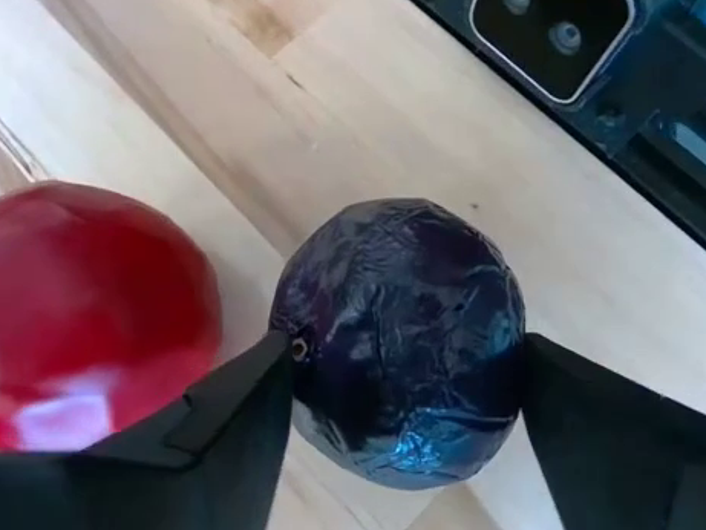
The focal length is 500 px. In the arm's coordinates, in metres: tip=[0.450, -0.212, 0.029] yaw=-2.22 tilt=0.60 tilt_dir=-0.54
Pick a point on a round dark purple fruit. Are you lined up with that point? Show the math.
Round dark purple fruit: pixel (402, 340)
Spot straight below the gripper: (415, 357)
Gap right in the image ≈ -0.003 m
Gap up in the image ≈ 0.002 m
Image right, in the arm's axes = (cos(yaw), sin(yaw)) = (cos(-2.22), sin(-2.22)) = (-0.605, -0.797)
Image up, in the arm's axes = (-sin(yaw), cos(yaw)) = (0.797, -0.605)
Move = gap right · image right + gap up · image up = -0.003 · (-0.605, -0.797) + 0.002 · (0.797, -0.605) = (0.003, 0.001) m
Goal = tip + move = (0.450, -0.212) + (0.003, 0.001) = (0.453, -0.211) m
Length of the move = √(0.003² + 0.001²) = 0.003 m
Lined up (within 0.02 m)? 0.003 < 0.02, so yes
